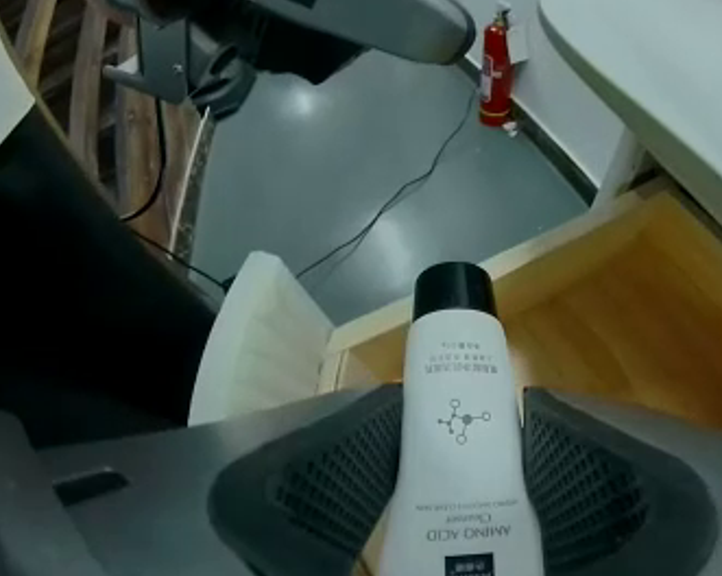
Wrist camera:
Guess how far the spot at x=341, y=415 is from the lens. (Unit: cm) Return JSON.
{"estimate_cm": 8.8}
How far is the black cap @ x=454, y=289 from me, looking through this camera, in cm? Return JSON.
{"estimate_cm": 11.4}
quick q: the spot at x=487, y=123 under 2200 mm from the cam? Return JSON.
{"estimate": true}
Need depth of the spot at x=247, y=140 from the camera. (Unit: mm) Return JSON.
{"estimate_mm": 1403}
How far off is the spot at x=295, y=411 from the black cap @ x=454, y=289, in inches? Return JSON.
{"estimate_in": 2.5}
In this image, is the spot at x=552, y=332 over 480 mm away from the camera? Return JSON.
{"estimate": false}
